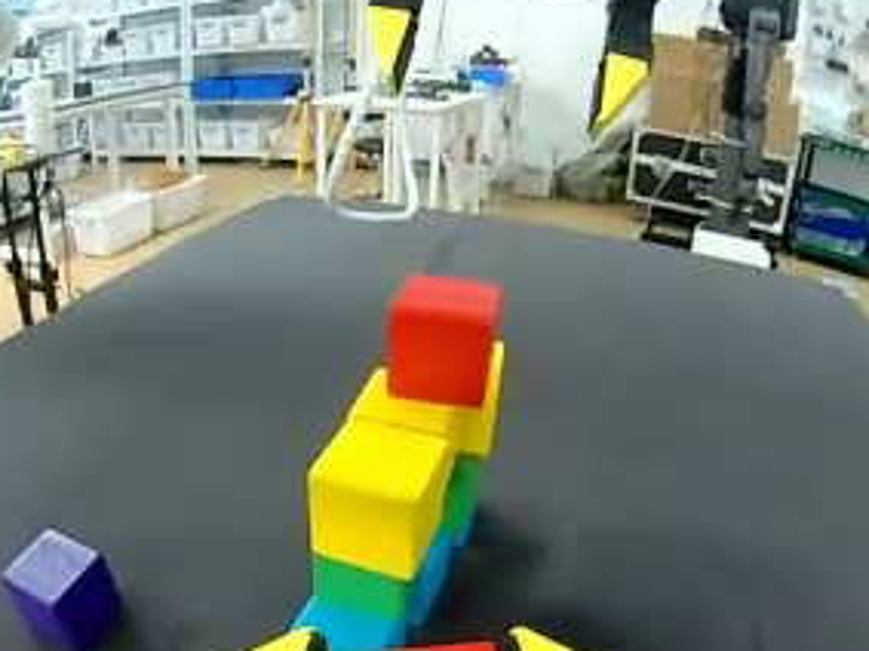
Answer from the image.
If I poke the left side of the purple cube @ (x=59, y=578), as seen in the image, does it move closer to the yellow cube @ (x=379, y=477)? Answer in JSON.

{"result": "yes"}

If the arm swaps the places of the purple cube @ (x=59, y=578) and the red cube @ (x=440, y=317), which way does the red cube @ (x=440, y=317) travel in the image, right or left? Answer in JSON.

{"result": "left"}

